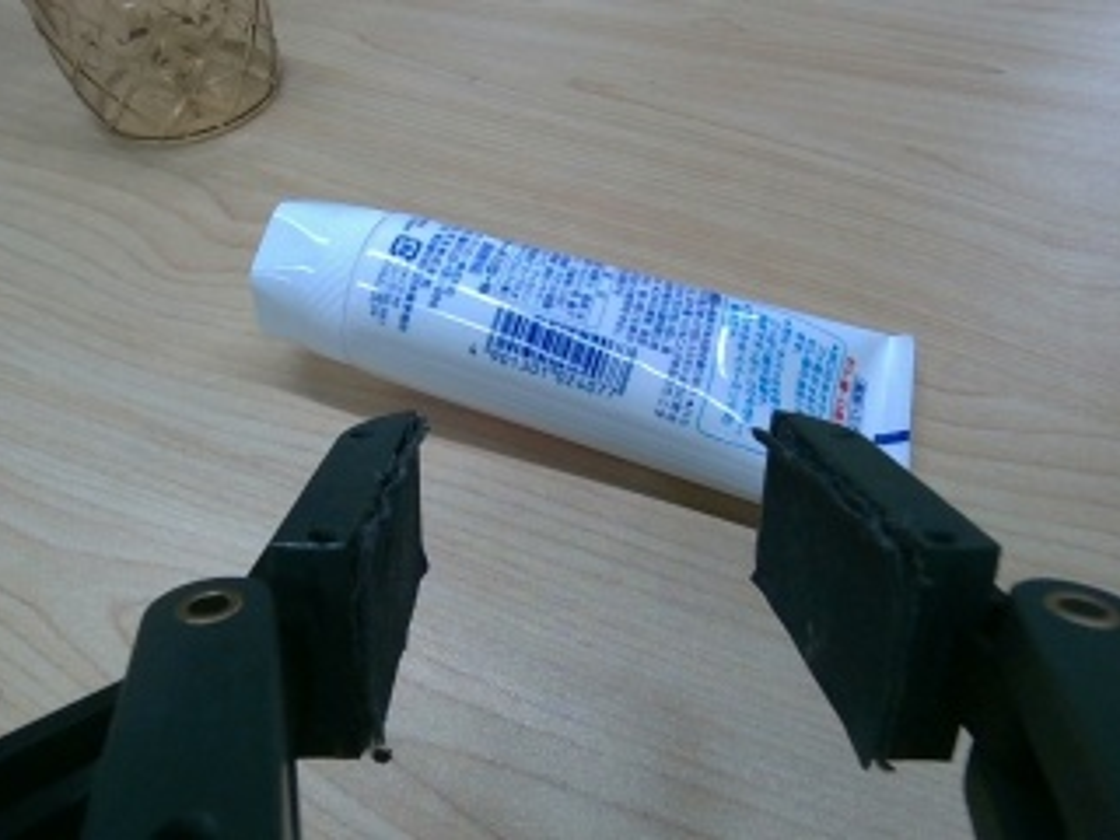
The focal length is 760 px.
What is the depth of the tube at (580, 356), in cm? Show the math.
True span ≈ 15.6 cm
Opposite edges: (250, 275), (912, 439)
Span in pixels = √((912 − 250)² + (439 − 275)²) = 682 px
Depth = focal length × true span ÷ span in pixels = 760 × 15.6 ÷ 682 = 17.4 cm
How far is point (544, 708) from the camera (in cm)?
14.9
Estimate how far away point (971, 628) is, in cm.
7.1
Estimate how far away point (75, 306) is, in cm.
21.8
